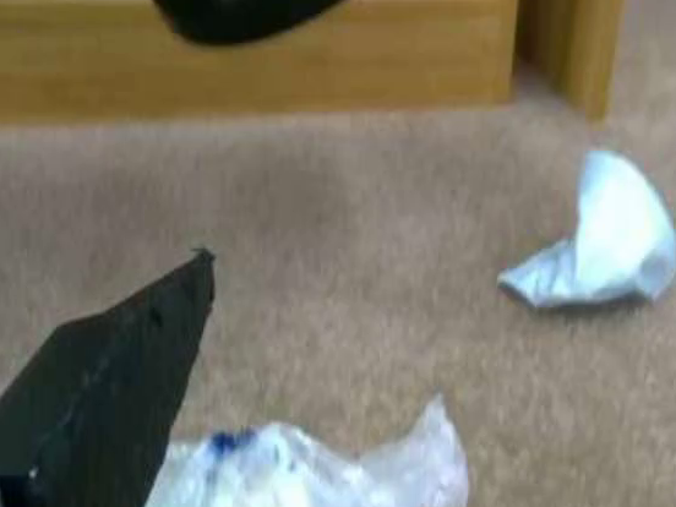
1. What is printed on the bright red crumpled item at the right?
The crumpled item at the right is not red but whitish with a pale blue tint, and no print is visible on it.
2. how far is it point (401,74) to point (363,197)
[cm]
18.3 centimeters.
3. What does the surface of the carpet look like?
The carpet has a speckled, fuzzy texture.
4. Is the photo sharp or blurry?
The photo is rather blurry, with soft edges and little fine detail.
